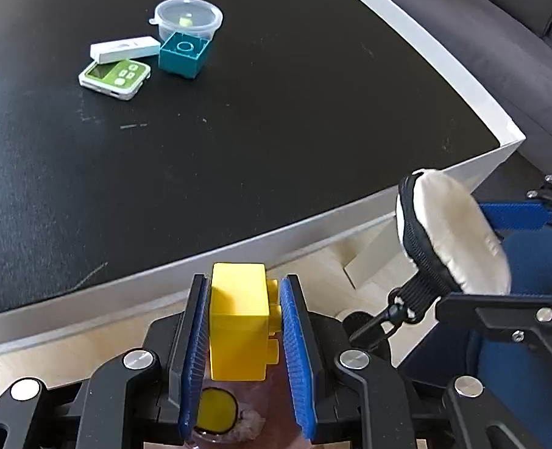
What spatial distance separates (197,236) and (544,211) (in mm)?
201

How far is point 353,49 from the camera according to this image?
36.6cm

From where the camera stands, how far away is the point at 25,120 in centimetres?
21.0

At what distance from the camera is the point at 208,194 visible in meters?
0.221

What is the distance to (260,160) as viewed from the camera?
0.810ft

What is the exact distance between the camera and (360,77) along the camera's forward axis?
337 millimetres

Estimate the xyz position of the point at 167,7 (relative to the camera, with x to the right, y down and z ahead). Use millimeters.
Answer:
(-94, -192, 284)

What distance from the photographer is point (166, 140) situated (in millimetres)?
234

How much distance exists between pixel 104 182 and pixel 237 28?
0.217 meters

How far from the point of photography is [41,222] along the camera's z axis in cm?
18.0

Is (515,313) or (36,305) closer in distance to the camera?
(515,313)

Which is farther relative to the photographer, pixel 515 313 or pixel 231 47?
pixel 231 47

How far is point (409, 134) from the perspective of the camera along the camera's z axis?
310 mm

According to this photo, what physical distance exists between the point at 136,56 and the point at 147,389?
0.864ft

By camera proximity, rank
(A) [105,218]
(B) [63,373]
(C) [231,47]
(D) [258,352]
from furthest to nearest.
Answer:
(B) [63,373] → (C) [231,47] → (A) [105,218] → (D) [258,352]

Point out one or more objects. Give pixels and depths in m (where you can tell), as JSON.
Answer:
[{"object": "teal brick", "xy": [183, 53], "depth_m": 0.257}, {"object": "white stick", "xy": [125, 47], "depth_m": 0.249}, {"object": "yellow toy brick", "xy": [239, 320], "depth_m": 0.112}, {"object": "green timer", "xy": [114, 78], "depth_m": 0.241}, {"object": "clear pinkish bin", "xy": [250, 448]}, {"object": "clear lidded tub", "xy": [187, 16]}]

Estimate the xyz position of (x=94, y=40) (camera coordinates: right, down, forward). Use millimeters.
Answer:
(-156, -158, 269)

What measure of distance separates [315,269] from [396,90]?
452 millimetres
